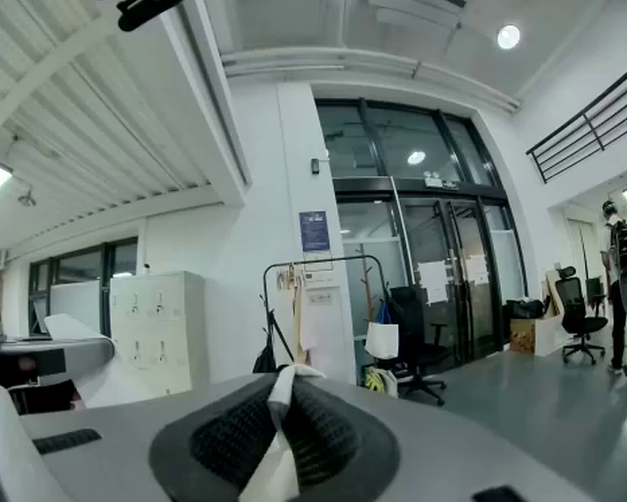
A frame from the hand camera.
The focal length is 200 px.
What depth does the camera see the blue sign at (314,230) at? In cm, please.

227.1 centimeters

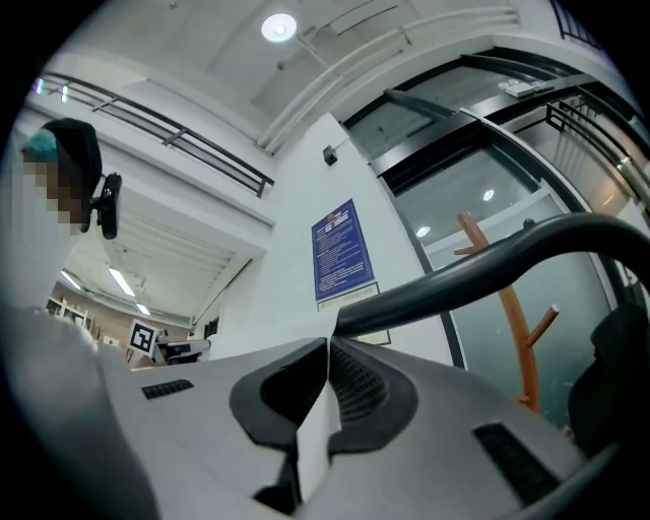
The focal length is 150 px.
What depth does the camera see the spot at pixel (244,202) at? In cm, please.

120.9 centimeters

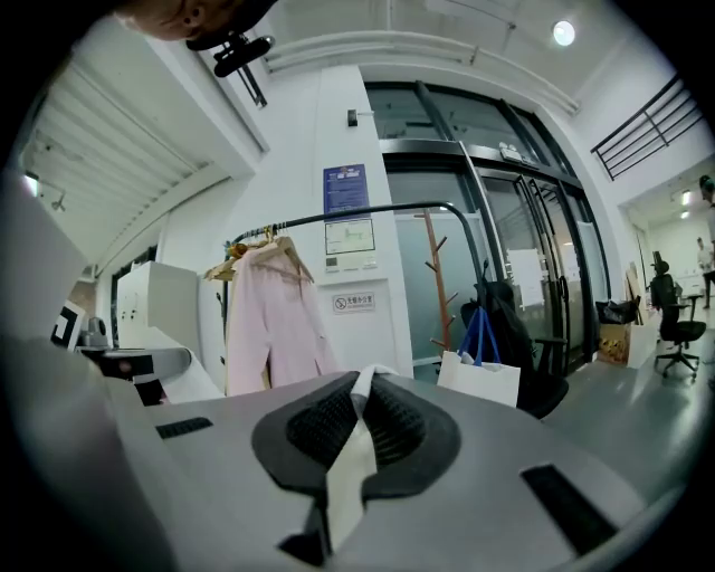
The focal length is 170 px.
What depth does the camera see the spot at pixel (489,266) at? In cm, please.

132.8 centimeters

